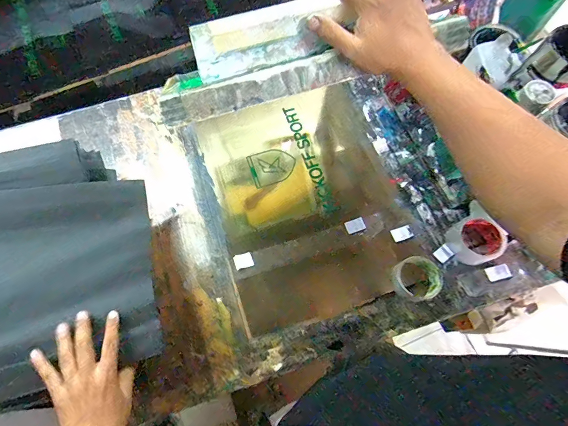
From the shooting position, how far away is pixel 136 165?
0.775 meters

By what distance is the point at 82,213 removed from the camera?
0.621 m

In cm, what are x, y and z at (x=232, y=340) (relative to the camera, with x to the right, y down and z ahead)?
(-10.4, 25.2, 65.1)

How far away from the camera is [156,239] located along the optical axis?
0.702 metres

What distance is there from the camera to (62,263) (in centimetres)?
59.7

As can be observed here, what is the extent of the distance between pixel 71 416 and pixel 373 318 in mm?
536

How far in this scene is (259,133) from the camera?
3.127 ft

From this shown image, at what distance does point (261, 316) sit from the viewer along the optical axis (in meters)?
0.677

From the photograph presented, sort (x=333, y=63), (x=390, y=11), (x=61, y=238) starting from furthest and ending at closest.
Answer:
(x=61, y=238) → (x=333, y=63) → (x=390, y=11)

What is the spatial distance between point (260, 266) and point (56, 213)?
41.8 cm

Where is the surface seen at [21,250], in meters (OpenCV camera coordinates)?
(-0.481, 0.069, 0.562)

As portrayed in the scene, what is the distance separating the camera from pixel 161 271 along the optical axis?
26.64 inches

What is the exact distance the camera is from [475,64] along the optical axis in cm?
67.3

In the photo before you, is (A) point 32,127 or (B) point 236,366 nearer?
(B) point 236,366

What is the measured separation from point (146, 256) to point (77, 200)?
176 millimetres

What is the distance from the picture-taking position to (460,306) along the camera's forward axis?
729 mm

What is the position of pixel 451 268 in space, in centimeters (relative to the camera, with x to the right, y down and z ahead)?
(34.2, 11.6, 73.0)

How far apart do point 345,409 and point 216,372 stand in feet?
0.792

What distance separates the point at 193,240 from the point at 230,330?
206 mm

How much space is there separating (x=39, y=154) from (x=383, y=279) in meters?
0.724

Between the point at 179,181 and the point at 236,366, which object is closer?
the point at 236,366

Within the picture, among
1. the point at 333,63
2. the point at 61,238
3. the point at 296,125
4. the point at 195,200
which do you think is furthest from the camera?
the point at 296,125

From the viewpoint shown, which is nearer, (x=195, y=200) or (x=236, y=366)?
(x=236, y=366)
